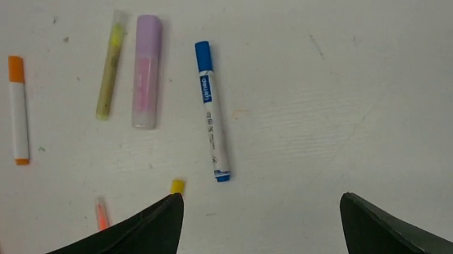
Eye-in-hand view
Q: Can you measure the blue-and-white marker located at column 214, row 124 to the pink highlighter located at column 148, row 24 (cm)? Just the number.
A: 12
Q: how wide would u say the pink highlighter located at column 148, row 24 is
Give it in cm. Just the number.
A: 2
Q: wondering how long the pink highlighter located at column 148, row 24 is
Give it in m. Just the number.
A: 0.12
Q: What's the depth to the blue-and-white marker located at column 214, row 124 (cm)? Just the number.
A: 32
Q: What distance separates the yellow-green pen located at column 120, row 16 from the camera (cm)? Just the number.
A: 35
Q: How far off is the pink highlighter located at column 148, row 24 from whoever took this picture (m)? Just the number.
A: 0.33
